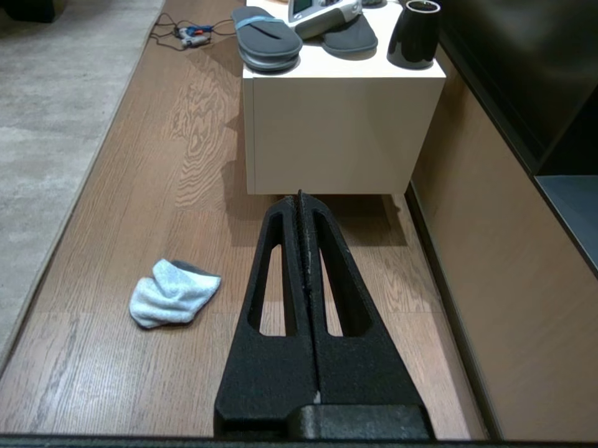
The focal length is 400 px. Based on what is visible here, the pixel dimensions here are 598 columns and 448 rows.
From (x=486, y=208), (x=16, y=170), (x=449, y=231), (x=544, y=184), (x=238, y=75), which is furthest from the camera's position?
(x=238, y=75)

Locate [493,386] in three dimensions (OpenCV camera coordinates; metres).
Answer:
(0.337, 0.284, 0.731)

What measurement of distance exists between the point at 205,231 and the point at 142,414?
0.446 meters

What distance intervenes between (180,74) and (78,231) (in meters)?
0.819

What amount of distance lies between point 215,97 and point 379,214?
749 mm

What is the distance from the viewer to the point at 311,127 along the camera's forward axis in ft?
2.705

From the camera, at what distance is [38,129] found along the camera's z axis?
1222mm

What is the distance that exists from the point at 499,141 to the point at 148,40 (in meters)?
1.554

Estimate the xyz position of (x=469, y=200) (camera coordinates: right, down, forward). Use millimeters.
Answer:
(327, -48, 808)

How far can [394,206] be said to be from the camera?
112.1 centimetres

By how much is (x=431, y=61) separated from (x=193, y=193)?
659 mm

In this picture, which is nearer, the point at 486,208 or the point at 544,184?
the point at 544,184

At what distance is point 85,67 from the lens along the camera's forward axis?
4.942 ft

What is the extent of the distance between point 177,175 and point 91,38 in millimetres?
1036

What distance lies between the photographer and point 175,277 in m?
0.846

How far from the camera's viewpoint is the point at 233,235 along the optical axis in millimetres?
995

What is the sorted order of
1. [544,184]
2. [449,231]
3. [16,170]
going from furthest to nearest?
[16,170] → [449,231] → [544,184]

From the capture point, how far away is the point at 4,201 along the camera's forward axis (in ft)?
3.287

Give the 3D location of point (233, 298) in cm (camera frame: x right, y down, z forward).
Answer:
(-14.8, 16.4, 88.0)

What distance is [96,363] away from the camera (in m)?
0.749

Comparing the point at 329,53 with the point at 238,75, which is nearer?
the point at 329,53

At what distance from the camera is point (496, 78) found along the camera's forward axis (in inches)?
29.99

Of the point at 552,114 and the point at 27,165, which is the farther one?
the point at 27,165
